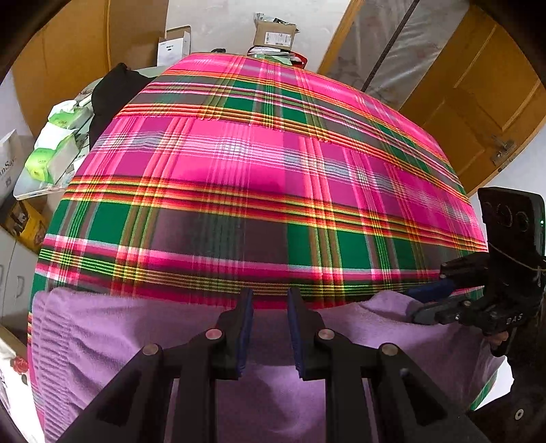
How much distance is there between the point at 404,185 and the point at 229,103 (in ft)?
0.91

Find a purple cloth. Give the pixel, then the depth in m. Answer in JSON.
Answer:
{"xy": [136, 337], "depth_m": 0.104}

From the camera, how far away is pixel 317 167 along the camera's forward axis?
0.22 m

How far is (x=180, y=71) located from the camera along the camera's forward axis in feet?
0.86

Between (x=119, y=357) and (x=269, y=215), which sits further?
(x=269, y=215)

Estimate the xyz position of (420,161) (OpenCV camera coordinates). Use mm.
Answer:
(310, -168, 332)

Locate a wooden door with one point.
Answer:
(478,102)

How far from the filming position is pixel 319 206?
0.642ft

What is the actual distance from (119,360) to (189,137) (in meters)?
0.21

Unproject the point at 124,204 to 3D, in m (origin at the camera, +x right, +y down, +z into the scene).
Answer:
(-0.124, -0.033, 0.147)

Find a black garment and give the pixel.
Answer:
(113,91)

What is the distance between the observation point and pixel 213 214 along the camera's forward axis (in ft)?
0.54

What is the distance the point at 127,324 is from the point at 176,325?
3.5 centimetres

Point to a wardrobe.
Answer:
[85, 41]

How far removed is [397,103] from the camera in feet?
4.11

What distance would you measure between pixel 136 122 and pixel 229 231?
19.3cm

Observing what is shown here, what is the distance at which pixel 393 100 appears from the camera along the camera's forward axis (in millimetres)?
1229

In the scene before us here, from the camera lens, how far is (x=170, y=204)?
0.520 ft

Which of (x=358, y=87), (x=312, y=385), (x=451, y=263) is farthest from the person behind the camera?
(x=358, y=87)

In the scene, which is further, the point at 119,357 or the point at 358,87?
the point at 358,87

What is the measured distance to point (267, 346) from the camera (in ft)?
0.41
